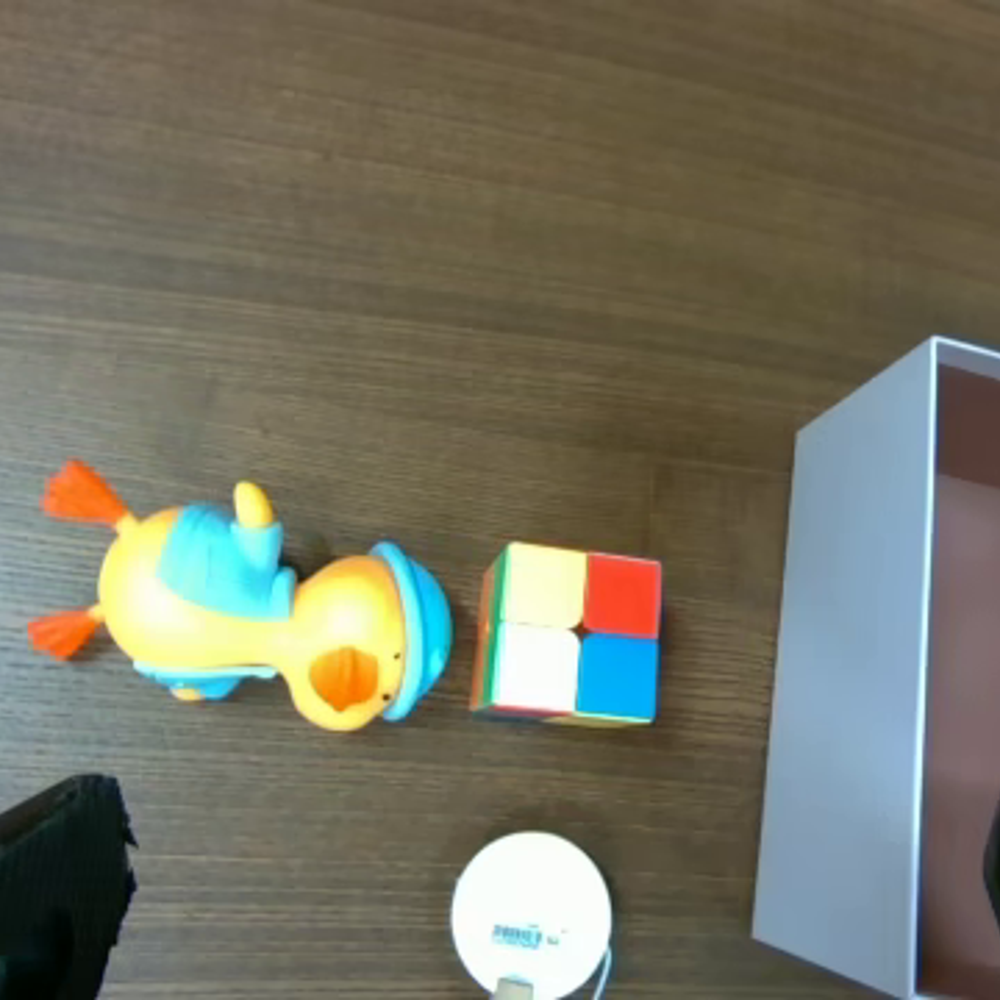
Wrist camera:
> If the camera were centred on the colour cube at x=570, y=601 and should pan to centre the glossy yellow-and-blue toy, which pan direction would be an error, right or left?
right
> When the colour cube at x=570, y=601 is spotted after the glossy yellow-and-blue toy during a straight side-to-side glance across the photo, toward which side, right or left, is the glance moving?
right
